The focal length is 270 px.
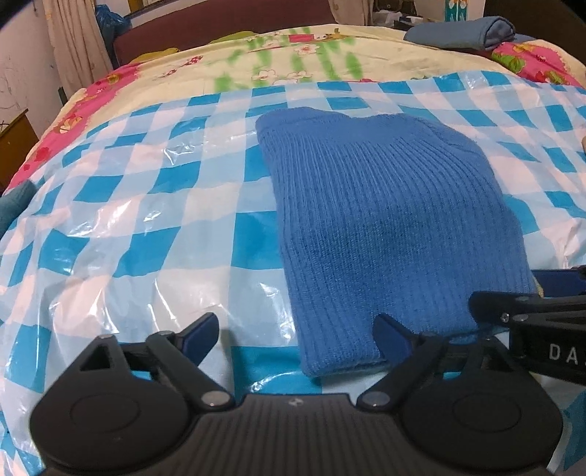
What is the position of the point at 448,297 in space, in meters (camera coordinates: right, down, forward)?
(0.088, 0.024, 0.138)

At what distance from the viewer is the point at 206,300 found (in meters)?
0.177

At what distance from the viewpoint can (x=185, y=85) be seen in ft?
1.442

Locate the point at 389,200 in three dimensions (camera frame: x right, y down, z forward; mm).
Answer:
(58, -33, 159)

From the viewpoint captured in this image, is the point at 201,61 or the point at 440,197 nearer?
the point at 440,197

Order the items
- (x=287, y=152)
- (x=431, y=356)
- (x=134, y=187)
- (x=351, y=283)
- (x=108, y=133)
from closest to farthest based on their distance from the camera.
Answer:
1. (x=431, y=356)
2. (x=351, y=283)
3. (x=287, y=152)
4. (x=134, y=187)
5. (x=108, y=133)

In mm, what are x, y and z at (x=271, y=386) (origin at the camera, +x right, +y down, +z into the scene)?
(-14, 81, 154)

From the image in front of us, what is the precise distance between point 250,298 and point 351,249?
7.3 centimetres

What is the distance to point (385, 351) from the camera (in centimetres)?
12.2

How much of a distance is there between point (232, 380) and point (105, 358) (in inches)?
3.61

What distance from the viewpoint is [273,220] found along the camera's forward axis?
0.216 m

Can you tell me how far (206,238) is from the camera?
8.43 inches

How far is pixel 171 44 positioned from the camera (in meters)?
1.347

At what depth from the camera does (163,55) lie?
1260 millimetres

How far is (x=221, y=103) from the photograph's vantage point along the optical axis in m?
0.385

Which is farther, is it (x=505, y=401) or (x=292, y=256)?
(x=292, y=256)

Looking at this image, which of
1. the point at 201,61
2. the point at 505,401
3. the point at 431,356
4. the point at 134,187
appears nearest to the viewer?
the point at 505,401

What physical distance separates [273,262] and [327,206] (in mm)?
56

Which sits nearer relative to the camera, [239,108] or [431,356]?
[431,356]

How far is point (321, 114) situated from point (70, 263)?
29.5 cm

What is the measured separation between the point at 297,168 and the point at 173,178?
16.7 centimetres

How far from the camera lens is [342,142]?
0.681ft

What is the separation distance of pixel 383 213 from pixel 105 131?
1.586 feet
